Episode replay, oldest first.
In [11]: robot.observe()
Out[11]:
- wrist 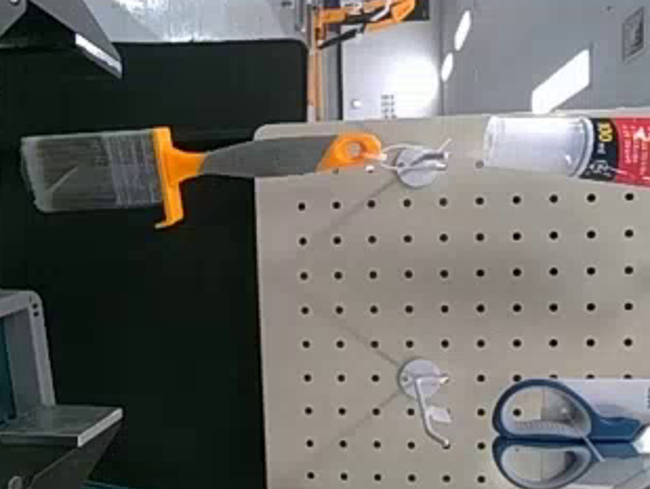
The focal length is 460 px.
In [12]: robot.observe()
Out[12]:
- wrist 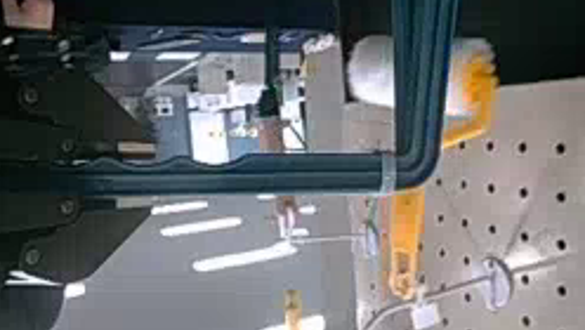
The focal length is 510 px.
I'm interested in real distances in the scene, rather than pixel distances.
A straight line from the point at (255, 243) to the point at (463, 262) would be 146.3in long.
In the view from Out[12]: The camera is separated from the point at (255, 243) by 158.4in.
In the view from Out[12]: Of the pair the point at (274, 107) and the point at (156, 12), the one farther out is the point at (156, 12).
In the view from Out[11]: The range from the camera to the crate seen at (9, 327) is 11.0in.
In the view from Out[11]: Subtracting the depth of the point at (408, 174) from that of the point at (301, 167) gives -3.1in.
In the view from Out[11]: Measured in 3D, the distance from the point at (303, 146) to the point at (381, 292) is 5.8in.
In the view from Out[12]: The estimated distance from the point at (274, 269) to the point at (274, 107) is 140.5in.
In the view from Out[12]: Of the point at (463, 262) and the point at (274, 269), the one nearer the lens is the point at (463, 262).
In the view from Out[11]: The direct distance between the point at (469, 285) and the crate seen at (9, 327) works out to 12.6in.
